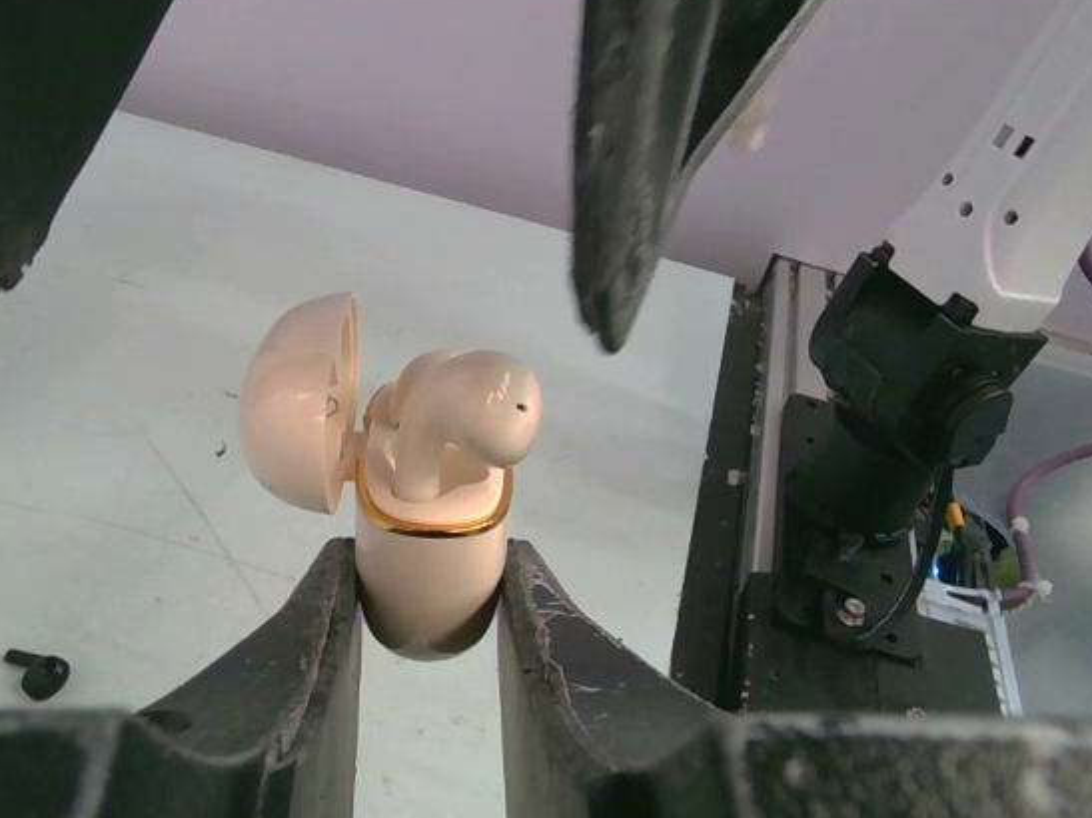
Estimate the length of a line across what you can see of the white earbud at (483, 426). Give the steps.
True size ~ 1.9 cm
Opposite edges: (398, 426), (538, 426)
Size in pixels = 538 - 398 = 140 px
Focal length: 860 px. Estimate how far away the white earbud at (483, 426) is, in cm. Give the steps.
Distance from the camera = focal length * true size / size in pixels = 860 * 1.9 / 140 = 11.7 cm
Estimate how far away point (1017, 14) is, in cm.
57.1
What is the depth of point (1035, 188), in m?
0.33
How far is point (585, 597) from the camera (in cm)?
41.9
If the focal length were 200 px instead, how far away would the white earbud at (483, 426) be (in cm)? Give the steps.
Distance from the camera = focal length * true size / size in pixels = 200 * 1.9 / 140 = 2.7 cm
